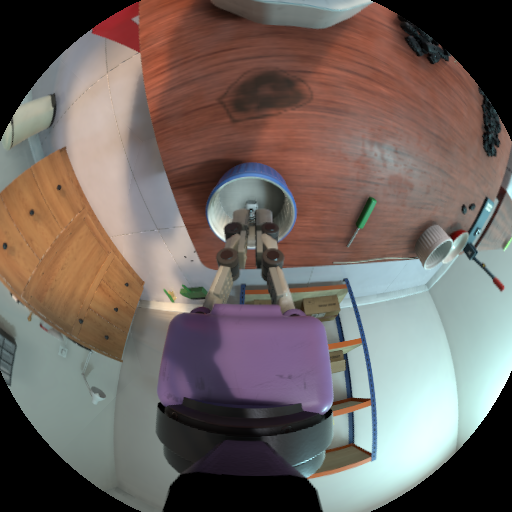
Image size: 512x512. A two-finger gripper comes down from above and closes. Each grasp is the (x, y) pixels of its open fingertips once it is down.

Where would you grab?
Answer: [[350, 218], [370, 221]]

